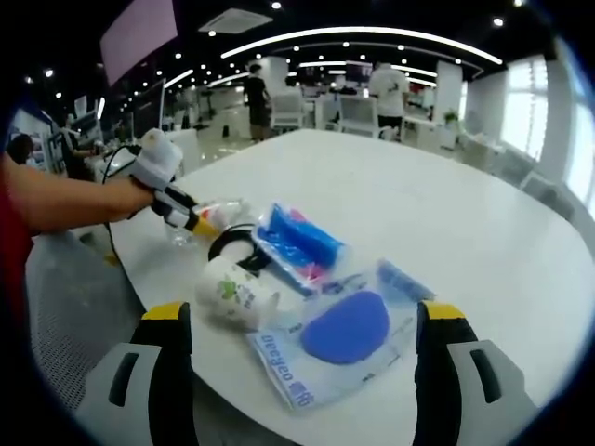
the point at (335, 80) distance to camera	457 cm.
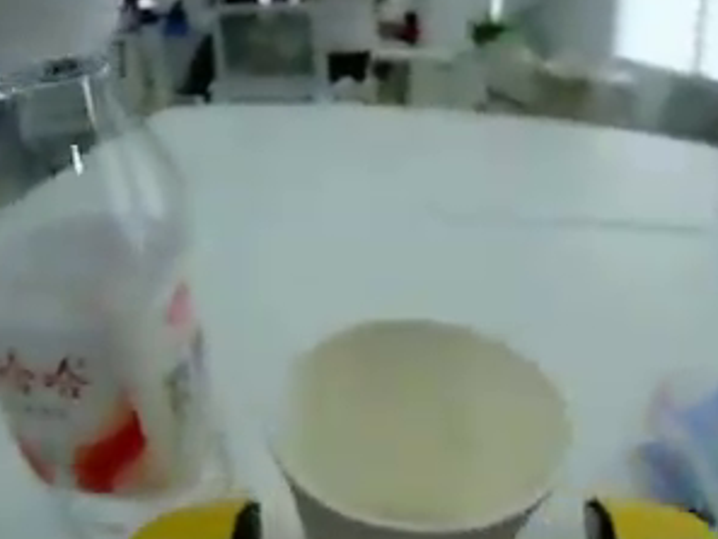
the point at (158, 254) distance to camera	10 cm.
